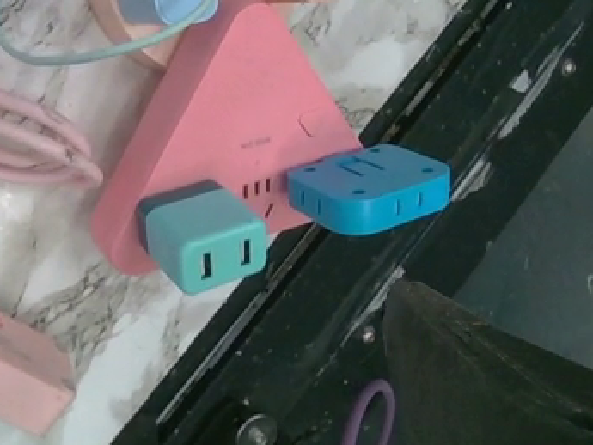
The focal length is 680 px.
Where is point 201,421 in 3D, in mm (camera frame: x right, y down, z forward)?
(-58, 122, 408)

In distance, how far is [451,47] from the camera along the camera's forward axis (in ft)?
1.45

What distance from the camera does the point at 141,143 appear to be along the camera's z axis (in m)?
0.30

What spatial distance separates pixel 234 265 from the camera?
27.5cm

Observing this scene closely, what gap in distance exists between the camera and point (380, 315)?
1.513 feet

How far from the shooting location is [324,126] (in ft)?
1.09

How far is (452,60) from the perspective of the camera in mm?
447

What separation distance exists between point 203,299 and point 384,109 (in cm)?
16.1

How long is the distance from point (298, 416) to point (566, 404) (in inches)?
14.86

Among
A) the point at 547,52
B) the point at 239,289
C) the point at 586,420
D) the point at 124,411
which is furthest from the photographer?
the point at 547,52

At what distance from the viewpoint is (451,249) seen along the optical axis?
48.4 centimetres

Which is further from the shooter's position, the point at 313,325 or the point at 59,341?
the point at 313,325

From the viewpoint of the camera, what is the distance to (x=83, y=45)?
1.011 ft

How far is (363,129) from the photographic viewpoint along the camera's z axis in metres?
0.42

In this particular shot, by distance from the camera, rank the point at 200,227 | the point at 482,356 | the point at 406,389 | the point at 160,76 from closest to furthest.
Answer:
the point at 482,356
the point at 406,389
the point at 200,227
the point at 160,76

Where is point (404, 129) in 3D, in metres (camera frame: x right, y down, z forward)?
(0.068, -0.059, 0.438)

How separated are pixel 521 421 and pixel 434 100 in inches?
14.83

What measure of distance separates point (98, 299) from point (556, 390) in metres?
0.29

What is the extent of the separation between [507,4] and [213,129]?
260 mm

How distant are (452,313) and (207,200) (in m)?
0.18

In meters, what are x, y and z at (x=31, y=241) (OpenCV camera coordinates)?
(-0.130, 0.009, 0.318)

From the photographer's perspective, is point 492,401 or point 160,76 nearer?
point 492,401
